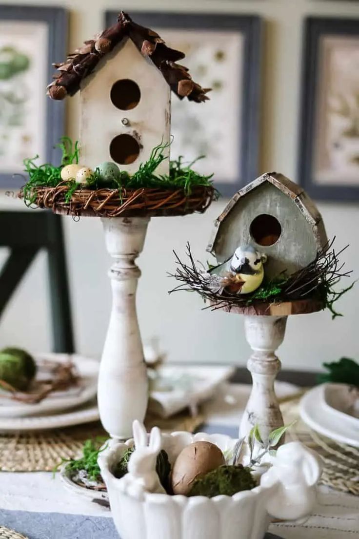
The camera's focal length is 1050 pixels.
Please report the distance between the lens and the white plate seen at (184, 386). In metres, please. A rough figure will do.
1.42
Please report the distance between the lens and the gray birdhouse seen at (271, 225). In metres, please. A rough figure will do.
1.11
Please report the distance between the lens and the white birdhouse seen at (125, 93). In metres, please. A rough figure will do.
1.18
Please report the distance between the lens and the white pedestal stand seen at (123, 332). In metres, please. A rough figure will do.
1.16
Please report the distance between the lens and the moss covered ball seen at (223, 482). In metres, please. A rough figure will do.
0.93
